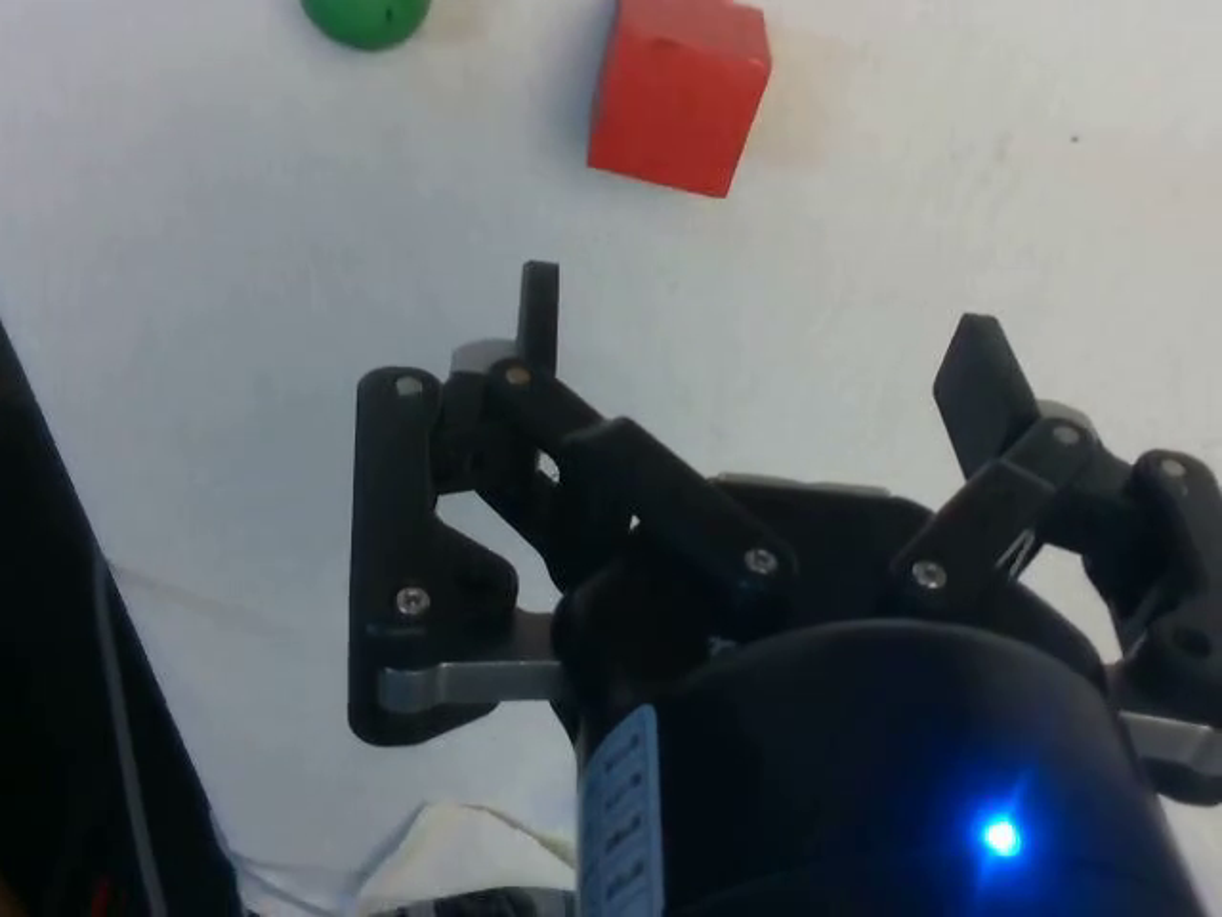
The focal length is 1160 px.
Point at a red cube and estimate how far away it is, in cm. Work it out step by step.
Position in the image: (690, 62)
Edges: (604, 69), (756, 107)
Apparent size = sqrt((756 - 604)^2 + (107 - 69)^2) = 157 px
Real size ≈ 5.0 cm
Distance from the camera = focal length * real size / apparent size = 1160 * 5.0 / 157 = 36.9 cm
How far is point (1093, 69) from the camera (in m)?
0.416
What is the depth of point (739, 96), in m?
0.374
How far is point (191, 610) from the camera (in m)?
0.615
